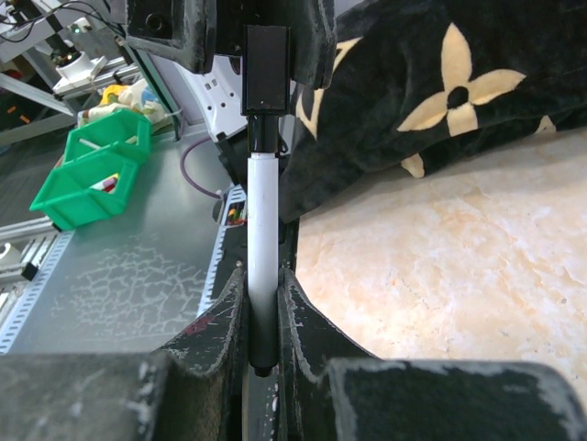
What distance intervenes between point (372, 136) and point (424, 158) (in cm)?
8.8

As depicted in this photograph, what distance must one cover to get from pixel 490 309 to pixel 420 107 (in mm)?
248

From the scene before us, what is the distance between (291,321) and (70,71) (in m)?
1.493

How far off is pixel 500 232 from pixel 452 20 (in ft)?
0.839

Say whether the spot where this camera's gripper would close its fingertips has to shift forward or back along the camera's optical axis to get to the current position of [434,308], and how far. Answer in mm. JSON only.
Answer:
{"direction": "forward", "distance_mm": 297}

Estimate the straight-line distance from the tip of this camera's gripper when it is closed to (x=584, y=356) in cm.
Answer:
36.9

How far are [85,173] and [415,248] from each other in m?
0.675

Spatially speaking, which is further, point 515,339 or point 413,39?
point 413,39

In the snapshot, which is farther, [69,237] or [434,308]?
[69,237]

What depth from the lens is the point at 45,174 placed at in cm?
280.5

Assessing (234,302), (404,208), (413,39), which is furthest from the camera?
(404,208)

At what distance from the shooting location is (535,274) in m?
0.435

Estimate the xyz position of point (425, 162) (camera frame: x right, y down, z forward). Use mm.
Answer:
(183, -81, 561)

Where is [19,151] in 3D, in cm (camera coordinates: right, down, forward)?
(-236.1, -59.7, 330.2)

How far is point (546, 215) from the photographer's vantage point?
477mm

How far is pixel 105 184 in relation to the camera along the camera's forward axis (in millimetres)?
796

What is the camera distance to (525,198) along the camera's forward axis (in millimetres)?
501

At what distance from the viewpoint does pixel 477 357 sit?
398 millimetres

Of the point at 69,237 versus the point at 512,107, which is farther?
the point at 69,237

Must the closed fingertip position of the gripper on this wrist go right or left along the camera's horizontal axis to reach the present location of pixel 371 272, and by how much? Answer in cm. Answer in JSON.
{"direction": "right", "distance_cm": 10.7}

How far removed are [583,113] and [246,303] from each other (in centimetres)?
59.1

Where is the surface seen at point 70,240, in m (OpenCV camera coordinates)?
(-0.437, 0.039, 0.755)

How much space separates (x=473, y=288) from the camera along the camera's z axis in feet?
1.465

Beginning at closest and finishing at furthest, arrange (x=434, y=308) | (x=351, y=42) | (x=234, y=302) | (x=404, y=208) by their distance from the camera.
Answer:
(x=234, y=302)
(x=434, y=308)
(x=351, y=42)
(x=404, y=208)

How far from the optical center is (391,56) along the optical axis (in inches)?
19.39

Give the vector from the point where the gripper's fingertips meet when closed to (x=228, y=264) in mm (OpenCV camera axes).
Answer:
(-86, 42, 431)

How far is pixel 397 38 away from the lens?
1.608ft
